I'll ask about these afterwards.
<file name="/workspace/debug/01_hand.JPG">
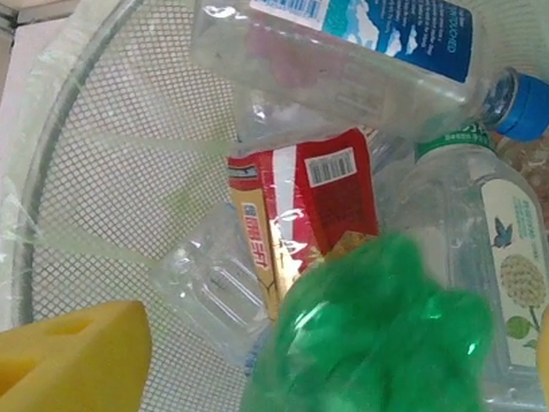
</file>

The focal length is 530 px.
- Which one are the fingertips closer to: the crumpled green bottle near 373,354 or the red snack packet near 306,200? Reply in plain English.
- For the crumpled green bottle near 373,354 versus the red snack packet near 306,200, the item nearer the tool tip is the crumpled green bottle.
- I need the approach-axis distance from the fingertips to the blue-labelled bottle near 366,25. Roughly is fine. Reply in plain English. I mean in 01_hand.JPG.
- The forward distance from the fingertips along the tool axis to the blue-labelled bottle near 366,25 is 126 mm.
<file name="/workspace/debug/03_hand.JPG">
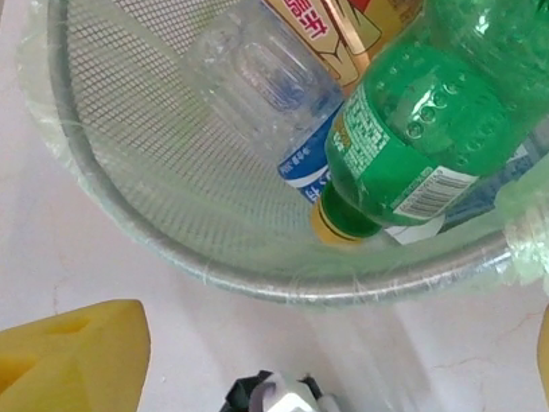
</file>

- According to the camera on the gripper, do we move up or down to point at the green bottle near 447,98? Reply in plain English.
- To face the green bottle near 447,98 head-on, the arm should shift in its camera frame up.
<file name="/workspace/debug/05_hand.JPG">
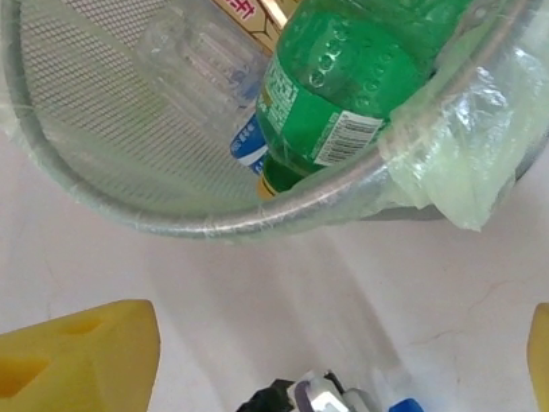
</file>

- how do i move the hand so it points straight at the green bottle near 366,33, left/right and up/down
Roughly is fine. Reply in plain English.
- Lining up the fingers on the green bottle near 366,33 means moving them 8 mm right and 24 mm up.
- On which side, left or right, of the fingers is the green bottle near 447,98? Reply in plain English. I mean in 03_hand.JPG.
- To line up with the green bottle near 447,98, the gripper must shift right.
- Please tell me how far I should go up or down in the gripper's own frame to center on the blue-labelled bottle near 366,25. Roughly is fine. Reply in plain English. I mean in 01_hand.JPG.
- Viewed through the wrist-mounted camera, the blue-labelled bottle near 366,25 is displaced vertically from the gripper's boresight by 21 mm up.
